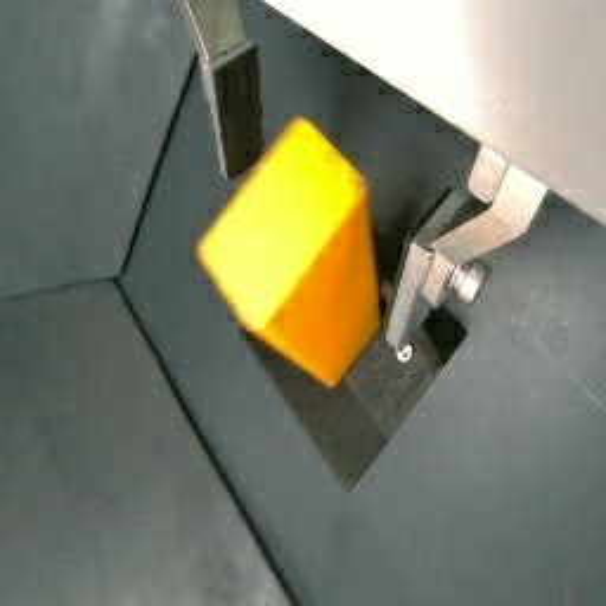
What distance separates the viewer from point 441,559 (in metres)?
0.253

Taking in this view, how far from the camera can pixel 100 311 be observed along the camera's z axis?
414mm

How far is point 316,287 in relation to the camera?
12.8 cm

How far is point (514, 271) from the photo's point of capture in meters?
0.217

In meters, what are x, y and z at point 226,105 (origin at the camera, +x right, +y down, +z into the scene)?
(-0.024, -0.051, 0.126)

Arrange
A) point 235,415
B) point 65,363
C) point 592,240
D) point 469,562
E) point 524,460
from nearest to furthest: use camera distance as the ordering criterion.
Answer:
point 592,240
point 524,460
point 469,562
point 235,415
point 65,363

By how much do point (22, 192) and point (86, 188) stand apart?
0.216 feet

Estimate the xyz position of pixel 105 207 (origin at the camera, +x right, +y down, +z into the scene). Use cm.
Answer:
(-19.9, -7.5, 38.3)

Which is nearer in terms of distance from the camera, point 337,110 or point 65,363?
point 337,110

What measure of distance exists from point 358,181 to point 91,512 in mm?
356

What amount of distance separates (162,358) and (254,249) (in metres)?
0.314

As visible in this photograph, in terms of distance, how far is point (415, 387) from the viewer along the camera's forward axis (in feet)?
0.810

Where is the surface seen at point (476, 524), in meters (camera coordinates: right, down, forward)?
(0.118, 0.108, 0.239)

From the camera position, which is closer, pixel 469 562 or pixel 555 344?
pixel 555 344

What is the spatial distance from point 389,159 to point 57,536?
1.234 ft

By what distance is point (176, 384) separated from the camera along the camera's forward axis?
38.8 centimetres

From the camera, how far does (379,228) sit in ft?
0.847

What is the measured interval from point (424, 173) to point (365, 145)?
0.147 ft

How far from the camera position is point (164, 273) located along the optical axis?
1.265ft

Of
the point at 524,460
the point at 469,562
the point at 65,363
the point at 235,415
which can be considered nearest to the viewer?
the point at 524,460

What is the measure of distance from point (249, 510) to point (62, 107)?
33.3cm

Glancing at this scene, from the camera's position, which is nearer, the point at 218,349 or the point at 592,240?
the point at 592,240

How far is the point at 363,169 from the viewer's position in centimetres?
26.2
